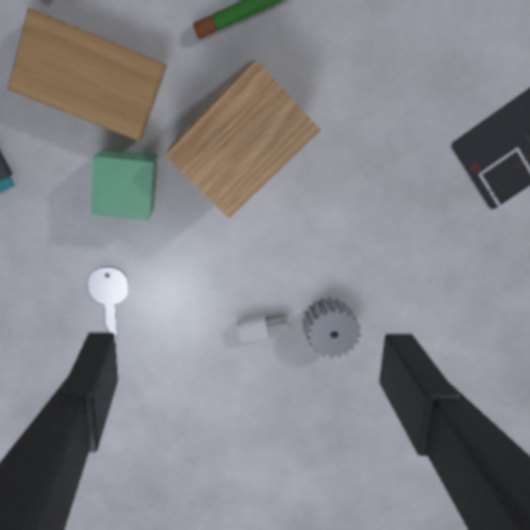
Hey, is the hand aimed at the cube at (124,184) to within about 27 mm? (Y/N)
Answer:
N
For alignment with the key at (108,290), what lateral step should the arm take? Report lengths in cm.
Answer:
7.9 cm left or so.
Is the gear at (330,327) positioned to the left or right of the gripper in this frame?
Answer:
Right, that's it.
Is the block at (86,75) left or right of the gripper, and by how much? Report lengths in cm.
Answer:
Should be 8.0 cm left.
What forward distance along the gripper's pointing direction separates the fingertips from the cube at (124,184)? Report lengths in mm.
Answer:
Looks like 179 mm.
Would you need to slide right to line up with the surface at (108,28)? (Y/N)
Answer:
N
